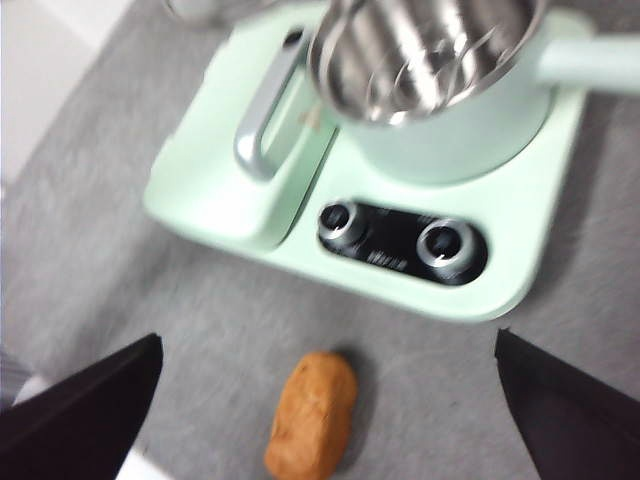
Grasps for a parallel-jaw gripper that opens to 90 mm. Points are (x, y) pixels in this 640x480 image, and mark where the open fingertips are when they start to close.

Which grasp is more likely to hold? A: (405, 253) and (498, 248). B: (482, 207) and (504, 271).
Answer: A

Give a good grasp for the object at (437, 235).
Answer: [[411, 272], [492, 228]]

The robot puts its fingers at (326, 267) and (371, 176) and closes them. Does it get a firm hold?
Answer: No

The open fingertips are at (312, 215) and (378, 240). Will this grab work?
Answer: Yes

